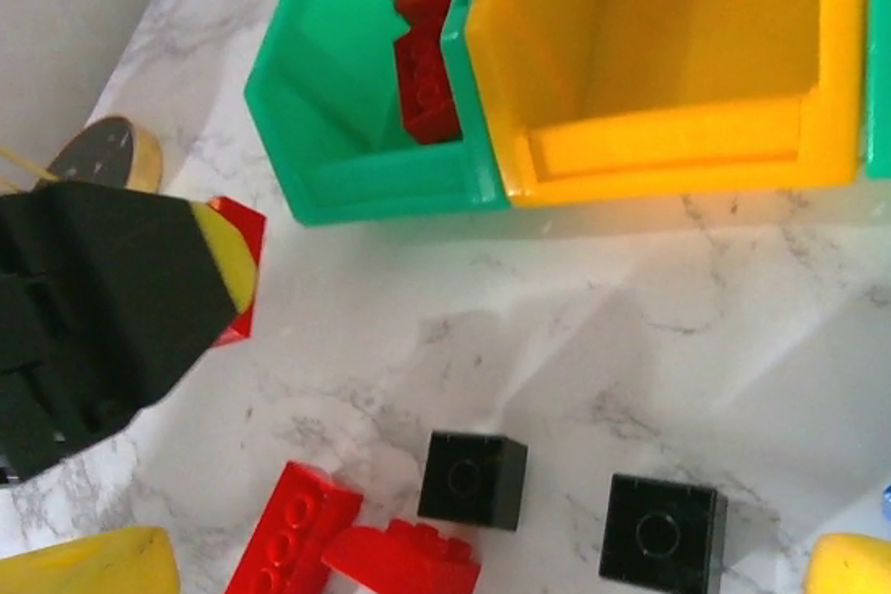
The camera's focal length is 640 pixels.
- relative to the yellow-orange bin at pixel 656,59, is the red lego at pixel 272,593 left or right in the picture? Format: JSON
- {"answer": "left"}
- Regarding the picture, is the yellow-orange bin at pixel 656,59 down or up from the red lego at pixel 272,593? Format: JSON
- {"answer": "up"}
